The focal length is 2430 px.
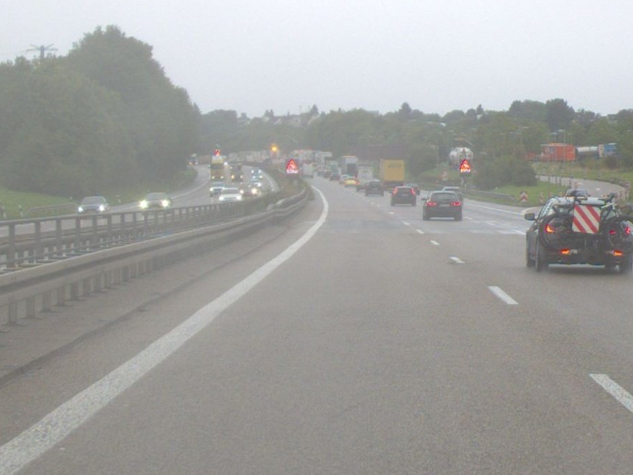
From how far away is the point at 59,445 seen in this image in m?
15.3

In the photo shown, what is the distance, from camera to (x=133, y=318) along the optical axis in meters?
29.0

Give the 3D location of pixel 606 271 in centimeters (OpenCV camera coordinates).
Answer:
(522, 61, 4364)

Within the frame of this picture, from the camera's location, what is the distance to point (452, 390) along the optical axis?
19.6 m

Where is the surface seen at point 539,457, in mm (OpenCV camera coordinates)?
(1342, 1312, 14588)

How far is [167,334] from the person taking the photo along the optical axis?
27.2 metres

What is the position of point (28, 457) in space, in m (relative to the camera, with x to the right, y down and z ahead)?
(-1.71, 1.30, 14.55)

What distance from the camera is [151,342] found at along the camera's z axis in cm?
2577

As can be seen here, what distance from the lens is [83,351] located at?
915 inches

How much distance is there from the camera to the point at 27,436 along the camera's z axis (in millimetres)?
15881

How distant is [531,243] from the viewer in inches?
1725

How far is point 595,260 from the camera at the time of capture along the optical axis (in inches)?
1711
